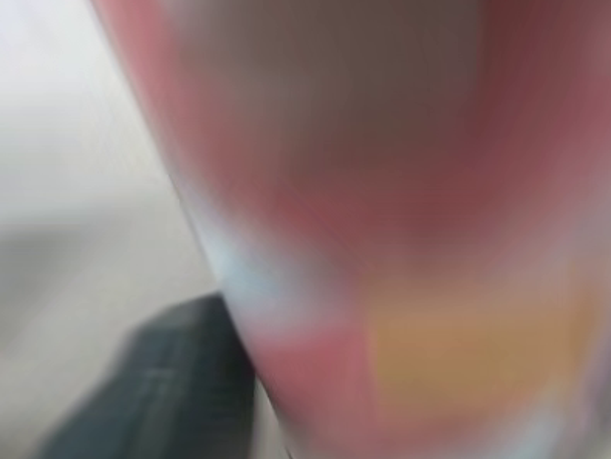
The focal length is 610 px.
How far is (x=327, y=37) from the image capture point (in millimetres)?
57

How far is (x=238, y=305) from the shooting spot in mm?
68

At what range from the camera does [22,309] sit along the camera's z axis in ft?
0.453

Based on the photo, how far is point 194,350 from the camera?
0.218 ft

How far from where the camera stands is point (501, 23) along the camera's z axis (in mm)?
52

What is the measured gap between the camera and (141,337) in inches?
2.59

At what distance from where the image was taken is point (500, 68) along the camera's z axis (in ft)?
0.178
